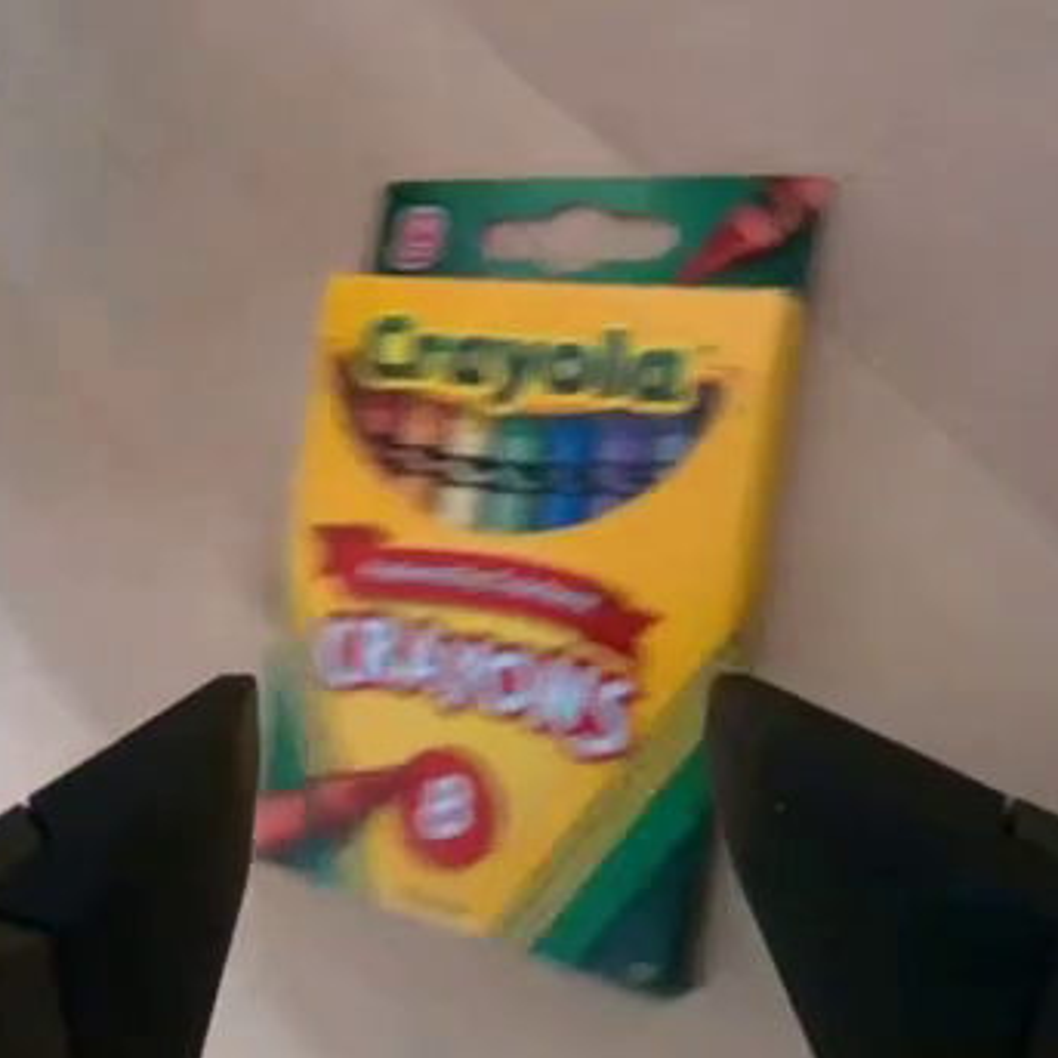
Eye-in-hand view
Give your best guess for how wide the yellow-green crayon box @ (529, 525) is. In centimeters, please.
approximately 7.3 cm
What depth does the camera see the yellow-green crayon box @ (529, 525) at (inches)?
approximately 5.7 in
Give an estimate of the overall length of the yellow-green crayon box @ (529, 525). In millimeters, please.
approximately 115 mm
